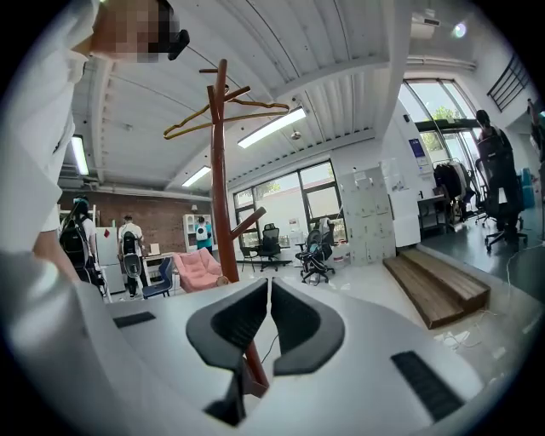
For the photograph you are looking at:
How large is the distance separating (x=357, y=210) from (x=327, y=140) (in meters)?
1.937

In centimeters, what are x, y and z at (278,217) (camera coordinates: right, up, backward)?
(22.3, -5.4, -405.2)

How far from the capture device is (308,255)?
2023mm

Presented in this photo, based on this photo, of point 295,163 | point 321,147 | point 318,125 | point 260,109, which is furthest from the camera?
point 295,163

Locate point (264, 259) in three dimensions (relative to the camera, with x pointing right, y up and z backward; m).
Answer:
(-0.195, -1.295, -3.711)

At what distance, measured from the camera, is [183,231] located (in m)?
3.967

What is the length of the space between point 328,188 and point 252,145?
88.99 inches

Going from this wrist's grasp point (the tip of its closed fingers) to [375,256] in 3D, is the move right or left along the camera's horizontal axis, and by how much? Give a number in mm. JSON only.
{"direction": "right", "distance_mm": 2080}

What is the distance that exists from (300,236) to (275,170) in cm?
209.1

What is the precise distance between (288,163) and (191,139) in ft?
8.196

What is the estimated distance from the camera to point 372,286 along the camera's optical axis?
4.684ft

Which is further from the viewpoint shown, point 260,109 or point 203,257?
point 203,257

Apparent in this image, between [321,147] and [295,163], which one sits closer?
[321,147]

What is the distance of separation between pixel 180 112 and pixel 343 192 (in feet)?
10.733

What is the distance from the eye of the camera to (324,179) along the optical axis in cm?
333.5

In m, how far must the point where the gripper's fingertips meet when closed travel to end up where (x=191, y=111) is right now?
2.514

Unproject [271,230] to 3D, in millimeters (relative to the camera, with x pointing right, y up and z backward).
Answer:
(7, -414, -3643)

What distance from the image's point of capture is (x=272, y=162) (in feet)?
12.083

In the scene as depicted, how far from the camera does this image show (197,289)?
62.10 inches

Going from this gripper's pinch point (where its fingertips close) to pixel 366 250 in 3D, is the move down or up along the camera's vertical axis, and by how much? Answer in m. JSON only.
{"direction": "down", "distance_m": 0.646}

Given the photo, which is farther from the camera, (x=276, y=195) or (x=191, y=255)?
(x=276, y=195)

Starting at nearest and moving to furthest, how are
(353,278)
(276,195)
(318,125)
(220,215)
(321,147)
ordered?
(220,215) → (353,278) → (318,125) → (321,147) → (276,195)

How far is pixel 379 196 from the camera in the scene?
2052 millimetres

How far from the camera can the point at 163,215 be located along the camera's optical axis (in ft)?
11.404

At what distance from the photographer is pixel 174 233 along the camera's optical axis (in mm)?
3708

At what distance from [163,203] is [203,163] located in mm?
2094

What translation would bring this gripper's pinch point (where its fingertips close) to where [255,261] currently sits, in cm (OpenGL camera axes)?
(-49.4, -137.0, -379.6)
